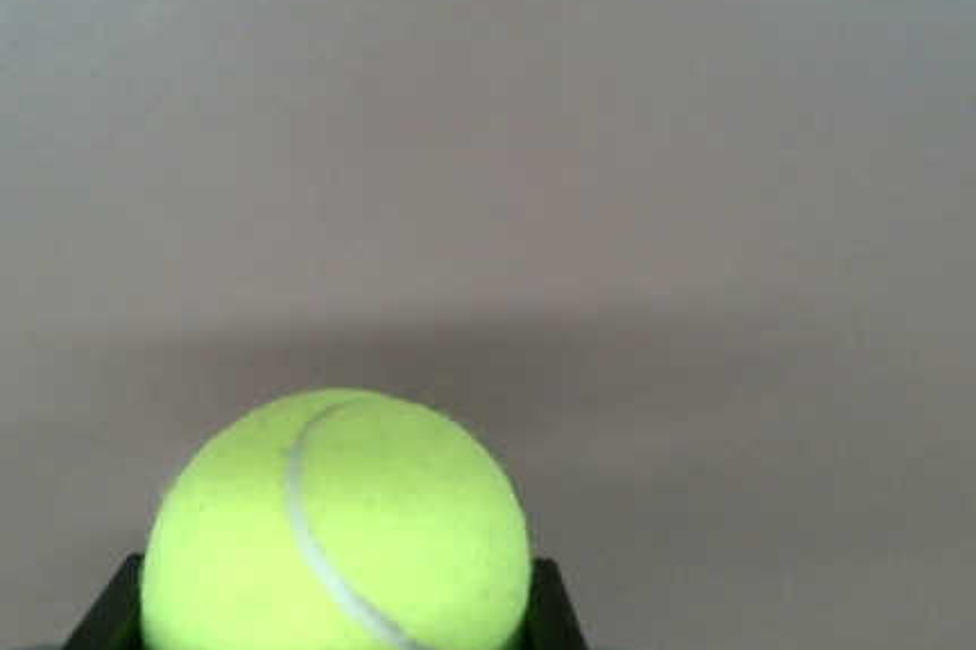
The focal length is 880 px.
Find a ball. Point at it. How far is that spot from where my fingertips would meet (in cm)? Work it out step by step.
Where the fingertips would meet: at (346, 599), depth ~ 16.4 cm
Ball: at (336, 569), depth ~ 12.0 cm
Forward = object depth - fingertip depth = 12.0 - 16.4 = -4.4 cm
Right of the fingertips ~ 0.1 cm
Down from the fingertips ~ -2.0 cm
Distance = sqrt(forward**2 + right**2 + down**2) = sqrt((-4.4)**2 + 0.1**2 + (-2.0)**2) = 4.8 cm
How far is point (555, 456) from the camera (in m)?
0.290
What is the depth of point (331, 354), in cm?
26.8
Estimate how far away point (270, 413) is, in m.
0.145
